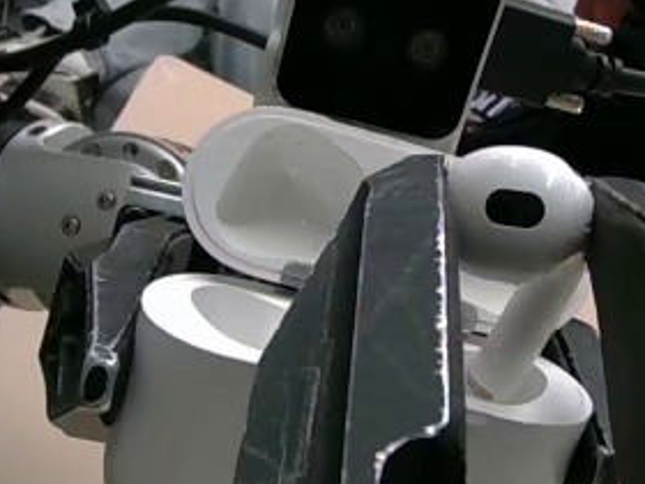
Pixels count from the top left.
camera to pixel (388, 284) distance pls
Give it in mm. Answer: 70 millimetres
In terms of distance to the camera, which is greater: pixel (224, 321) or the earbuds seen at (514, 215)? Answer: pixel (224, 321)
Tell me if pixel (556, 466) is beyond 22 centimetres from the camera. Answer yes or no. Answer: no
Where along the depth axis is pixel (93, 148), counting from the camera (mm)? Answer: 277 millimetres
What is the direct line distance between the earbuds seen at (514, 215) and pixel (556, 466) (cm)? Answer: 4 centimetres
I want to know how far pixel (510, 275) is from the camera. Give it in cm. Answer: 10 centimetres
